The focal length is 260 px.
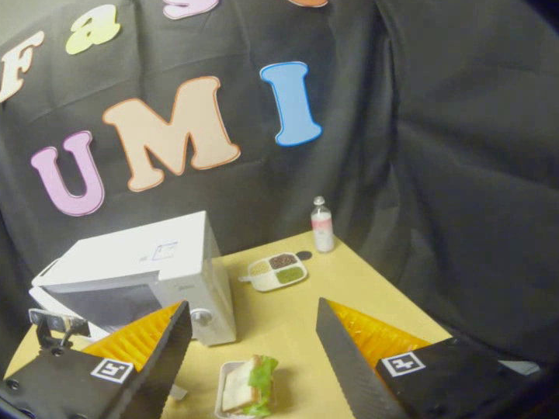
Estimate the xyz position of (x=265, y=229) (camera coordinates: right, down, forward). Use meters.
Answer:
(-0.045, 0.076, 0.831)

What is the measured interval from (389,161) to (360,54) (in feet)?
1.478

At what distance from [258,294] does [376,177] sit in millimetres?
612

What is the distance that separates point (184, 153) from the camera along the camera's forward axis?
2.173 ft

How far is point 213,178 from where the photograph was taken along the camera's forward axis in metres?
0.715

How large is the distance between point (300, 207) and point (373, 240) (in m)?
0.378

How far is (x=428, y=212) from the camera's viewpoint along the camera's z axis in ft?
2.532

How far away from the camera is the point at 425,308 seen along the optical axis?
0.859 metres

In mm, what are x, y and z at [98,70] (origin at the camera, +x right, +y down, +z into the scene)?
(-530, -486, 487)

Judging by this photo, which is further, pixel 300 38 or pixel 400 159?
pixel 400 159

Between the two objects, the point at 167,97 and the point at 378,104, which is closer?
the point at 167,97

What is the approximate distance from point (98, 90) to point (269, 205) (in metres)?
0.693

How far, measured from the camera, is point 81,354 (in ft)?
0.186

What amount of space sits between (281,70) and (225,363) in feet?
2.805

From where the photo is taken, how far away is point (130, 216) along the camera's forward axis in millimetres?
690

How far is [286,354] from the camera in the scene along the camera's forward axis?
41.9cm

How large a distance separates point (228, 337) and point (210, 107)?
2.181 feet

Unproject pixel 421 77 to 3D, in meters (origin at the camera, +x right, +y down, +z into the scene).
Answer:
(0.480, -0.469, 0.602)

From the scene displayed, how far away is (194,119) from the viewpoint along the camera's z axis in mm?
632

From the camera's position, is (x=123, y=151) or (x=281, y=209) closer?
(x=123, y=151)

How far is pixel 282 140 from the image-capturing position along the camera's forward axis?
28.74 inches
